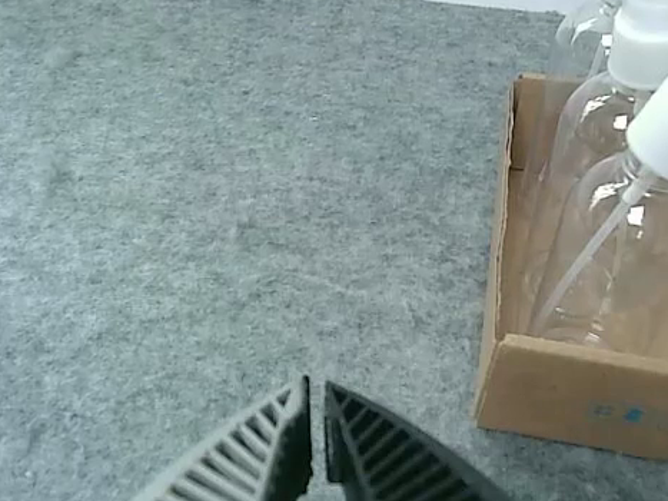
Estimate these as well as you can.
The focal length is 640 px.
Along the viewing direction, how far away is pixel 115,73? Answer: 451 mm or so.
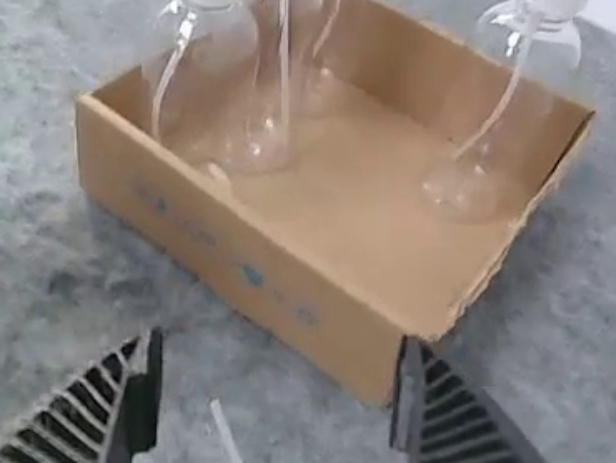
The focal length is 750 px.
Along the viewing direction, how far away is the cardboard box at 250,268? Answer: 303 mm or so.
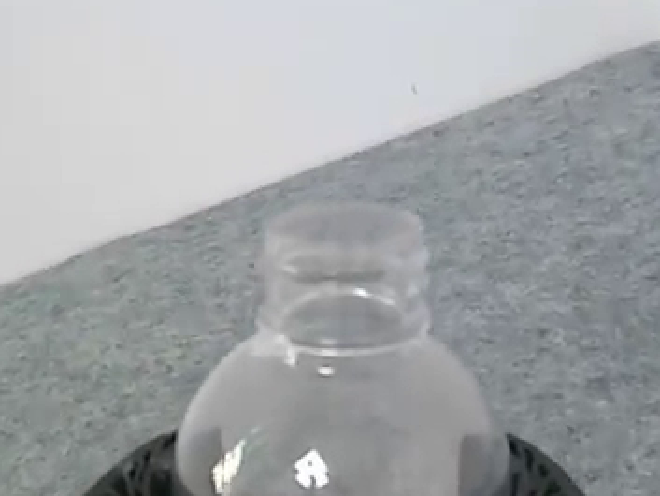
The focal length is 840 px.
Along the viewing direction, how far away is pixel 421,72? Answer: 552 mm or so.
